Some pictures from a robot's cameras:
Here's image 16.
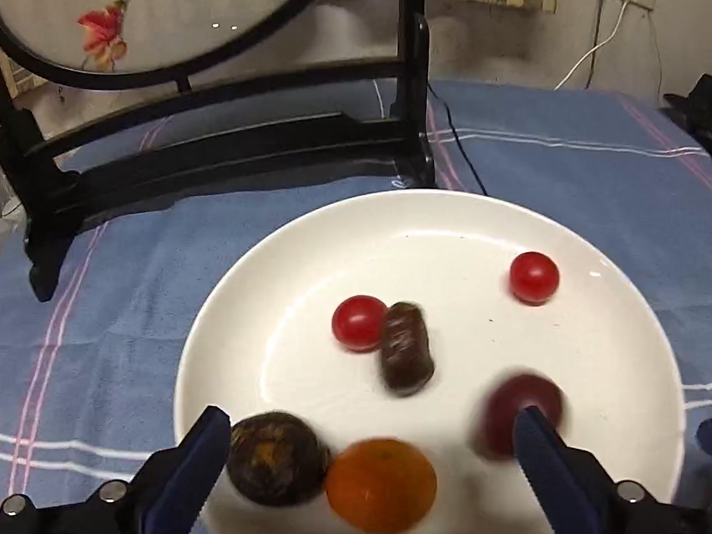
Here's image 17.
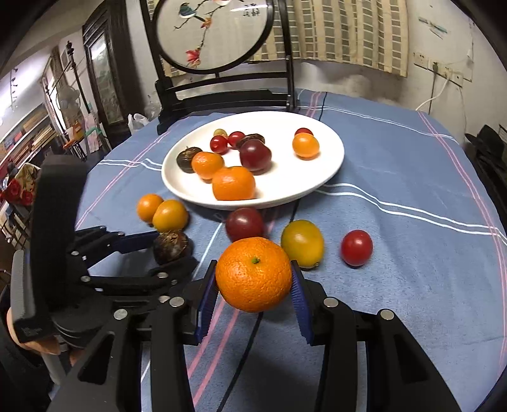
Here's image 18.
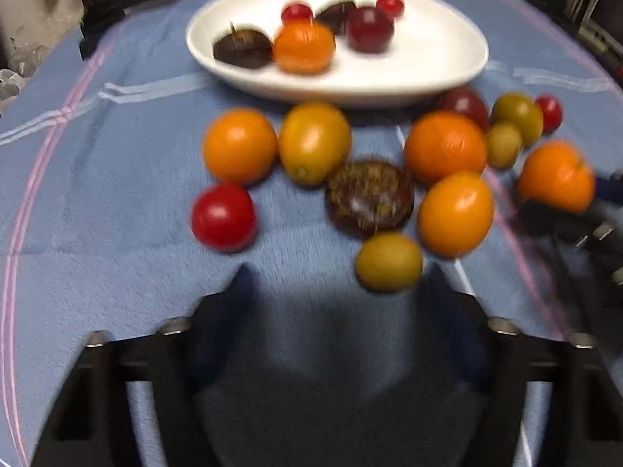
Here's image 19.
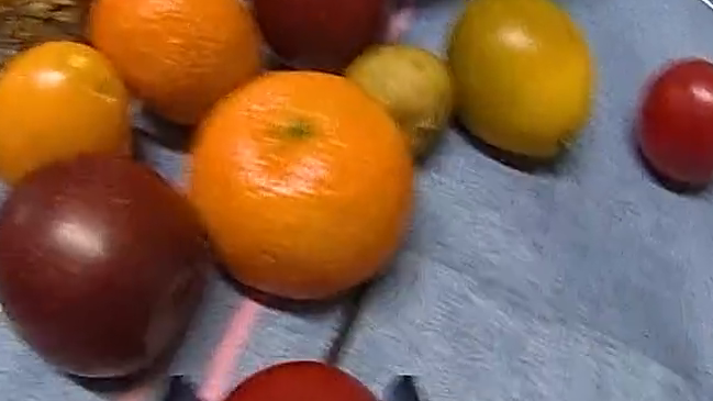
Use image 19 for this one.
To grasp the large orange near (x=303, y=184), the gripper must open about 4.3 cm.
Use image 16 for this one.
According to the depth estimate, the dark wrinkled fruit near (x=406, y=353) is 17.0 cm from the camera.
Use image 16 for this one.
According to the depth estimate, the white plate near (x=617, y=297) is 20.1 cm from the camera.
